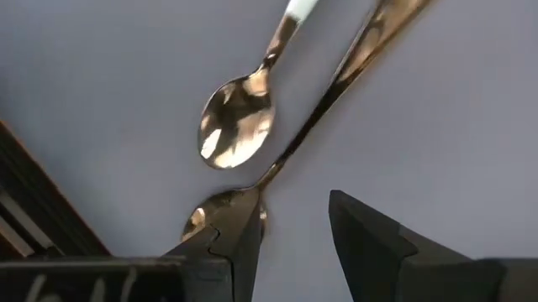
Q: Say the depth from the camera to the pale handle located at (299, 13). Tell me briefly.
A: 10.9 centimetres, roughly.
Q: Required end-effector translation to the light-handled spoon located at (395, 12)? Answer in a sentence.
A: That's 3.8 centimetres to the right, 7.2 centimetres up and 2.2 centimetres forward.
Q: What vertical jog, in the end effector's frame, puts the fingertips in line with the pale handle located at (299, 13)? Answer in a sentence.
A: Jog 7.2 centimetres up.
